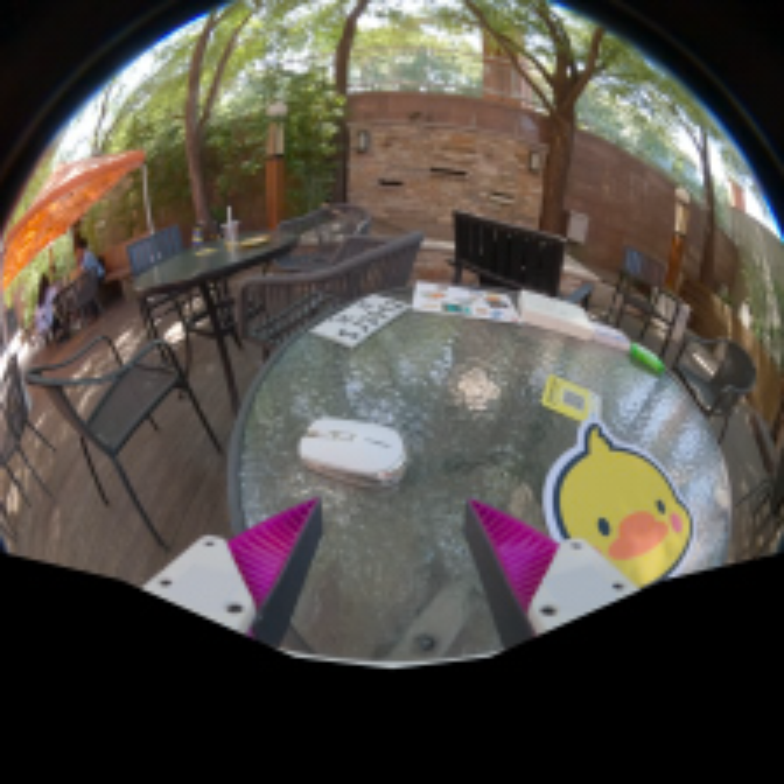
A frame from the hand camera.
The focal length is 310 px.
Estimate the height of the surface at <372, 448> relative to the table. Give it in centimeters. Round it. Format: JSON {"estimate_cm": 2}
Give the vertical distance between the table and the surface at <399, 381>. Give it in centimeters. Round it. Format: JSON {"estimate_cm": 0}
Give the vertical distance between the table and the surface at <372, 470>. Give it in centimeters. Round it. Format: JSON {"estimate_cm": 2}
